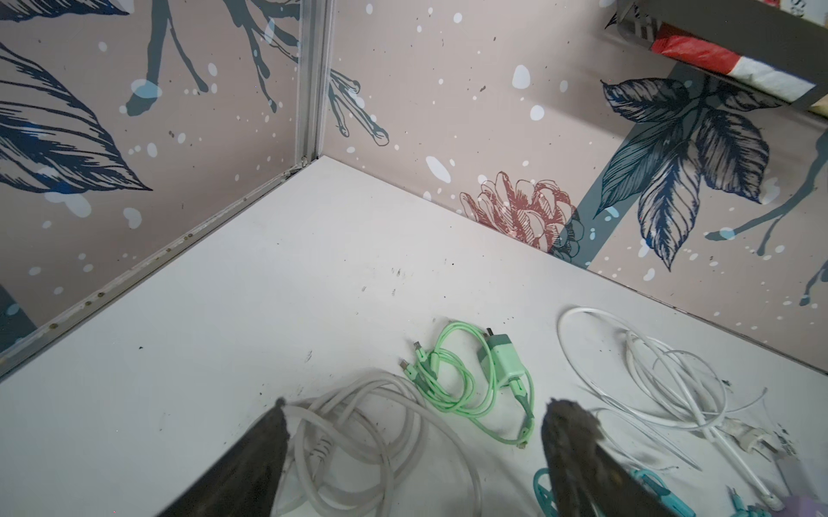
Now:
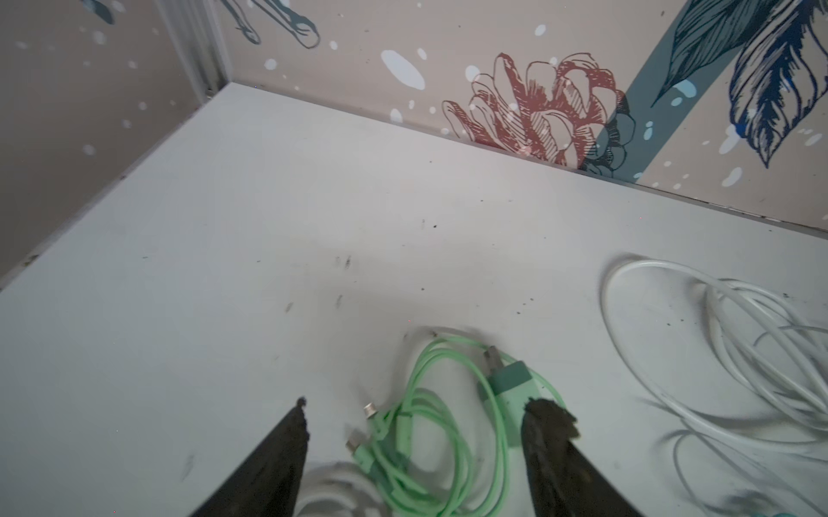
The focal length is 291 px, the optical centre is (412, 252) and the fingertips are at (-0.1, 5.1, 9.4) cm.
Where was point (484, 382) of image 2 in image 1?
[484, 344]
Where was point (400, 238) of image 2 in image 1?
[431, 266]
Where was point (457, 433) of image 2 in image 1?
[466, 369]
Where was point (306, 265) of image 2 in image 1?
[374, 268]
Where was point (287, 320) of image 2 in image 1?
[363, 295]
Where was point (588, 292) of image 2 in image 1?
[549, 321]
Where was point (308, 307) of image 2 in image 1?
[375, 291]
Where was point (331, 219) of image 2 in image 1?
[388, 246]
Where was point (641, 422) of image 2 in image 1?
[579, 398]
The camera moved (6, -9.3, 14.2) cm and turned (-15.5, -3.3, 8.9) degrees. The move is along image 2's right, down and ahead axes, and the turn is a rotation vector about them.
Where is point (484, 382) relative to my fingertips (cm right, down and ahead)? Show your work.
Match in image 1: (484, 344)
Lens distortion: small
With the camera's turn undone = (484, 344) rotated by (15.5, 3.3, -8.9) degrees = (506, 250)
Shift in y = 250 - 382 = -132 px
Pixels from centre = 250 - 252 = -2 px
Depth = (focal length * move down - pixels from centre * move ahead) / shift = (291 * (-9.3) - (-2) * 14.2) / (-132) = (-2706.3 - (-28.4)) / (-132) = -2677.9 / (-132) = 20.3 cm
Right of the camera: about 5.0 cm
Down from the camera: about 8.5 cm
From the fingertips = (right, down, depth) - fingertips = (5.0, 8.5, 20.3) - (-0.1, 5.1, 9.4) = (5.1, 3.4, 10.9) cm
Would closing now pinch that exact spot? no
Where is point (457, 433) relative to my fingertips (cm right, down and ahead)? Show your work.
Match in image 1: (466, 369)
Lens distortion: small
With the camera's turn undone = (466, 369) rotated by (15.5, 3.3, -8.9) degrees = (490, 276)
Shift in y = 276 - 433 = -157 px
Pixels from centre = 276 - 252 = 24 px
Depth = (focal length * move down - pixels from centre * move ahead) / shift = (291 * (-9.3) - 24 * 14.2) / (-157) = (-2706.3 - 340.8) / (-157) = -3047.1 / (-157) = 19.4 cm
Right of the camera: about 3.0 cm
Down from the camera: about 11.3 cm
From the fingertips = (right, down, depth) - fingertips = (3.0, 11.3, 19.4) - (-0.1, 5.1, 9.4) = (3.1, 6.2, 10.0) cm
Would closing now pinch that exact spot? no
